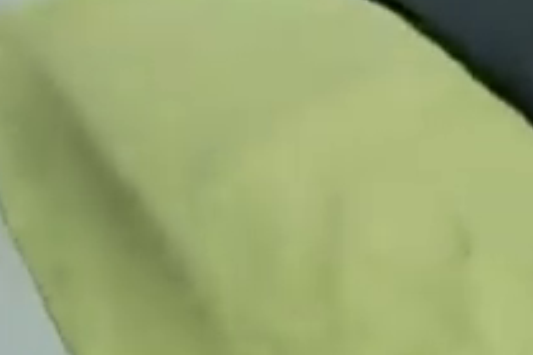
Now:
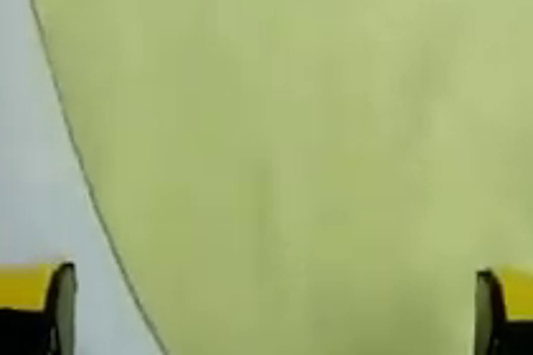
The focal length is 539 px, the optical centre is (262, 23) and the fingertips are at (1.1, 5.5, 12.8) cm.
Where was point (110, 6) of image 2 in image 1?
[67, 213]
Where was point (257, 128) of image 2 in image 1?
[199, 295]
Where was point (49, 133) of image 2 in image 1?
[40, 330]
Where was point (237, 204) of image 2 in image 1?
out of view
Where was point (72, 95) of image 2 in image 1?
[49, 292]
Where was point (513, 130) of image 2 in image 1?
[416, 256]
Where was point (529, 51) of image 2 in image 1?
[422, 184]
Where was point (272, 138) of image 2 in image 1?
[213, 301]
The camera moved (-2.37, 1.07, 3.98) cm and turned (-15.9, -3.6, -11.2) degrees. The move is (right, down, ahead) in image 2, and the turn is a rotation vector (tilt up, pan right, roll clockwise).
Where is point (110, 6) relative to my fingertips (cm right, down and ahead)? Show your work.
Match in image 1: (67, 213)
Lens distortion: too large to triangulate
Depth ≈ 19.4 cm
Right of the camera = (x - centre x) × depth / focal length = (110 - 262) × 19.4 / 539 = -5.5 cm
Down from the camera = (y - centre y) × depth / focal length = (6 - 23) × 19.4 / 539 = -0.6 cm
Offset = (right, down, depth) - fingertips = (-5.5, -0.6, 19.4) - (1.1, 5.5, 12.8) = (-6.6, -6.1, 6.6) cm
If I closed now, would that point be between the fingertips? no
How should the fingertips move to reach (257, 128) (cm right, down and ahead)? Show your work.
Match in image 1: (199, 295)
Lens distortion: too large to triangulate
Depth ≈ 16.3 cm
Right of the camera = (x - centre x) × depth / focal length = (257 - 262) × 16.3 / 539 = -0.2 cm
Down from the camera = (y - centre y) × depth / focal length = (128 - 23) × 16.3 / 539 = 3.2 cm
Offset = (right, down, depth) - fingertips = (-0.2, 3.2, 16.3) - (1.1, 5.5, 12.8) = (-1.3, -2.3, 3.5) cm
If I closed now, would that point be between the fingertips? no
